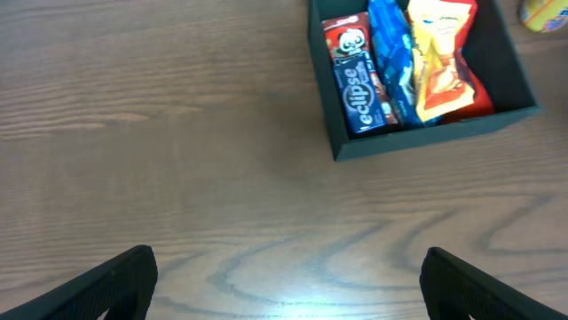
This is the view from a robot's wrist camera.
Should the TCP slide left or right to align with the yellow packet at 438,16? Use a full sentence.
Measured against the claw, the yellow packet at 438,16 lies right.

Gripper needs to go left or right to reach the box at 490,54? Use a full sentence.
In the photo, the box at 490,54 is found to the right of the gripper.

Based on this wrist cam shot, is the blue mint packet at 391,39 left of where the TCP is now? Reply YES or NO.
NO

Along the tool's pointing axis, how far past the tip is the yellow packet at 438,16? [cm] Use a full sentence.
Measured along the approach axis, the fingertips are short of the yellow packet at 438,16 by 25.2 cm.

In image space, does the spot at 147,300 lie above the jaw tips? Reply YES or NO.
NO.

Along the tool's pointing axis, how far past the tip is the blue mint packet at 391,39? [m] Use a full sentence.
Looking down the gripper's axis, the fingertips are behind the blue mint packet at 391,39 by 0.276 m.

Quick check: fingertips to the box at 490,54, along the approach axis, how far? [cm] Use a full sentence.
The forward offset of the box at 490,54 from the gripper's fingertips along the gripper's pointing direction is 28.0 cm.

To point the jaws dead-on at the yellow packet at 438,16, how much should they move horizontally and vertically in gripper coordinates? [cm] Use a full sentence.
Aligning the claw with the yellow packet at 438,16 in the gripper frame takes 15.4 cm to the right and 7.6 cm up.

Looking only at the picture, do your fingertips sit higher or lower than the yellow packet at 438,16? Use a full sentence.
The fingertips are lower in the picture.

